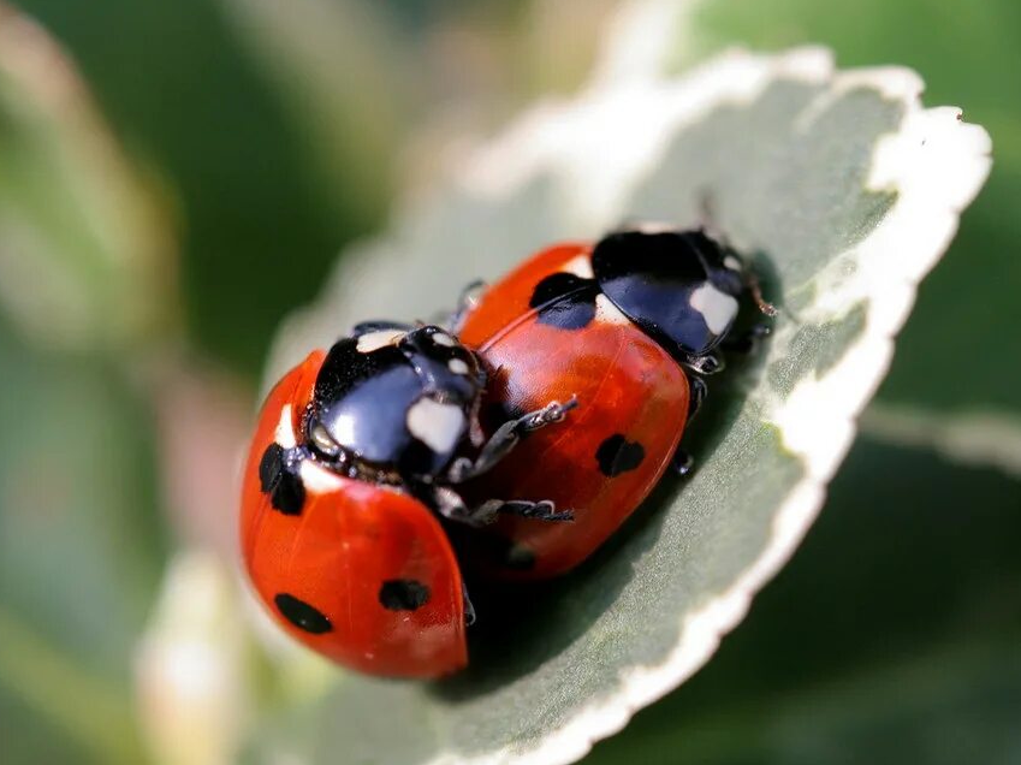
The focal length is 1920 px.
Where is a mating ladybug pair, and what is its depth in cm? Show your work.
Location: (478, 443)
Endpoints: (263, 602), (740, 258)
Size in the image = √((740 − 263)² + (602 − 258)²) = 588 px
Physical size ≈ 1.0 cm
Depth = focal length × physical size ÷ size in the image = 1920 × 1.0 ÷ 588 = 3.3 cm
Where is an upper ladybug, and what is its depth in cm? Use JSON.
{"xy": [613, 369], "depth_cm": 3.3}
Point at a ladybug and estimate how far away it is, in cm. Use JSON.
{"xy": [375, 497], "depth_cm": 3.2}
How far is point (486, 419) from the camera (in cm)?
3.3
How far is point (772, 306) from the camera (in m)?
0.03
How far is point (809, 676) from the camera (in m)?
0.04
